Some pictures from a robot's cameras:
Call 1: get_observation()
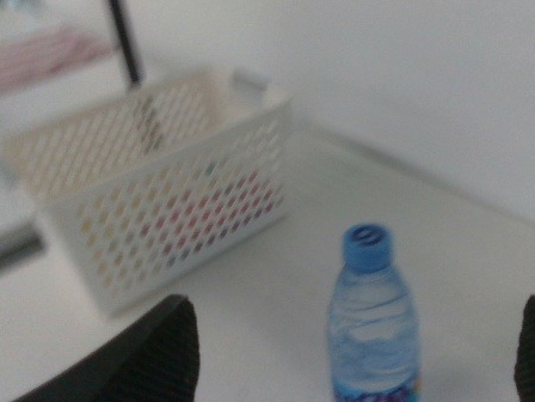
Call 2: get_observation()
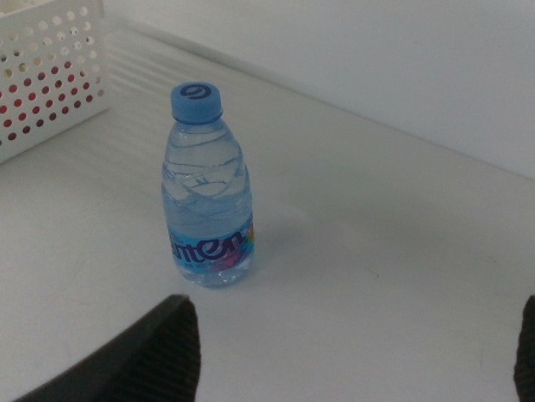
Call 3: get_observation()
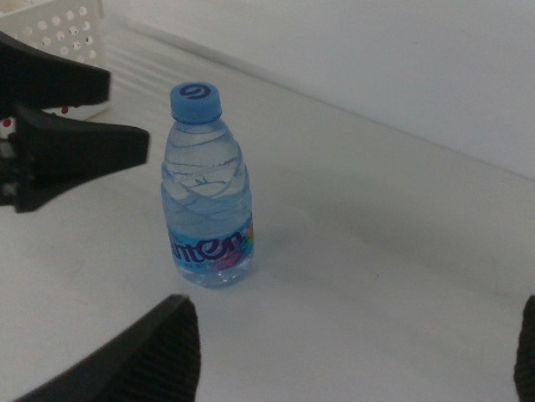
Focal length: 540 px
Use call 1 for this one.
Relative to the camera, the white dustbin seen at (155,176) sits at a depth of 49.0 centimeters.
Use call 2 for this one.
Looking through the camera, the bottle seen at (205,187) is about 37.6 centimeters away.
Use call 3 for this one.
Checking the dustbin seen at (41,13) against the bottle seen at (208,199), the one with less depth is the bottle.
